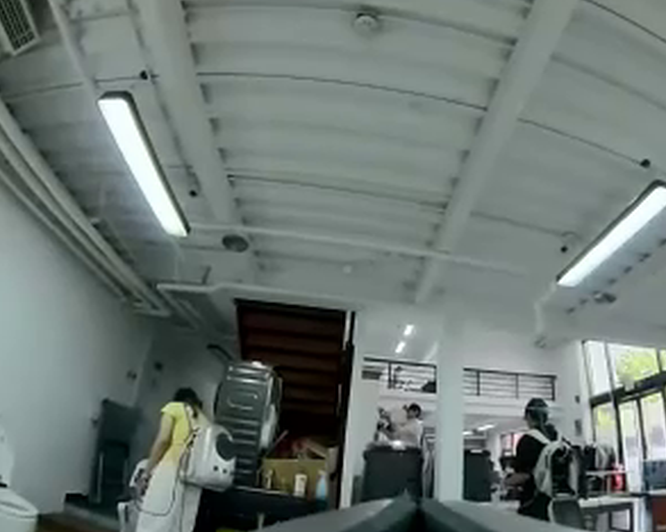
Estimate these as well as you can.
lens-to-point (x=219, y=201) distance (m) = 2.61
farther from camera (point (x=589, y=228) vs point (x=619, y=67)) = point (x=589, y=228)
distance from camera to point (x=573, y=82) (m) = 1.45
